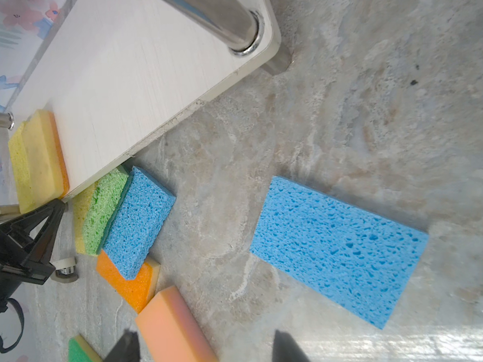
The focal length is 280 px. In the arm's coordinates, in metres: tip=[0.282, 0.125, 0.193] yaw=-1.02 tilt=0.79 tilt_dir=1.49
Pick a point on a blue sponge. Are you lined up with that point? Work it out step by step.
Blue sponge: pixel (342, 249)
Spot straight below the gripper: (330, 251)
Gap right in the picture ≈ 0.008 m
Gap up in the picture ≈ 0.002 m
Picture right, in the arm's axes = (cos(yaw), sin(yaw)) = (cos(-1.02), sin(-1.02)) = (0.523, -0.852)
Picture up, in the arm's axes = (-sin(yaw), cos(yaw)) = (0.852, 0.523)
Move = gap right × picture right + gap up × picture up = 0.008 × (0.523, -0.852) + 0.002 × (0.852, 0.523) = (0.006, -0.006) m
New position = tip + move = (0.282, 0.125) + (0.006, -0.006) = (0.288, 0.119) m
Distance to move = √(0.006² + (-0.006)²) = 0.008 m
Lined up (within 0.02 m)? 0.008 < 0.02, so yes
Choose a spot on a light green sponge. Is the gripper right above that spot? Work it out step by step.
Light green sponge: pixel (112, 184)
Spot straight below the gripper: (330, 251)
Gap right in the picture ≈ -0.258 m
Gap up in the picture ≈ 0.050 m
Picture right, in the arm's axes = (cos(yaw), sin(yaw)) = (cos(-1.02), sin(-1.02)) = (0.523, -0.852)
Picture up, in the arm's axes = (-sin(yaw), cos(yaw)) = (0.852, 0.523)
Move = gap right × picture right + gap up × picture up = -0.258 × (0.523, -0.852) + 0.050 × (0.852, 0.523) = (-0.092, 0.246) m
New position = tip + move = (0.282, 0.125) + (-0.092, 0.246) = (0.190, 0.371) m
Distance to move = √((-0.092)² + 0.246²) = 0.263 m
Lined up (within 0.02 m)? 0.263 ≥ 0.02, so no
